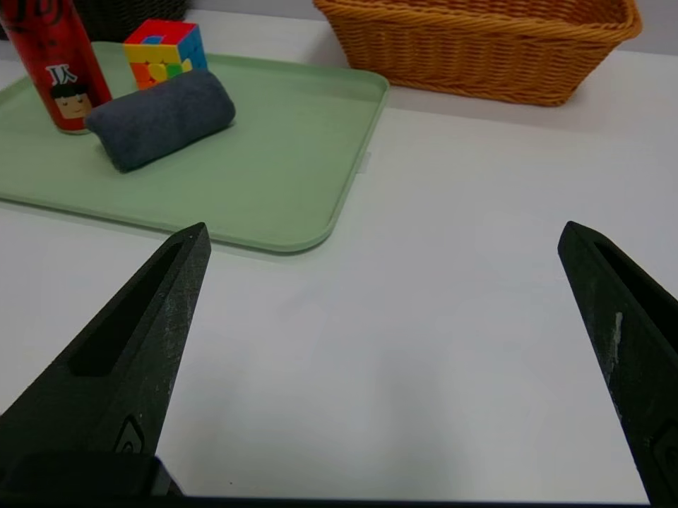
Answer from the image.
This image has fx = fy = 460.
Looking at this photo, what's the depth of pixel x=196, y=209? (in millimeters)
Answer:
~351 mm
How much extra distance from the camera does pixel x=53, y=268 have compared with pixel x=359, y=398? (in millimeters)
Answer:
~70 mm
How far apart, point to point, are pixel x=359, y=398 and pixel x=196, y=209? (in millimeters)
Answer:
~195 mm
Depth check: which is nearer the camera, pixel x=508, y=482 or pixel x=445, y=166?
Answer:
pixel x=508, y=482
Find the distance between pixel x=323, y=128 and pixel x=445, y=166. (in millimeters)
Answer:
~119 mm
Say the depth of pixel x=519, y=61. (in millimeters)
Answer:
~413 mm
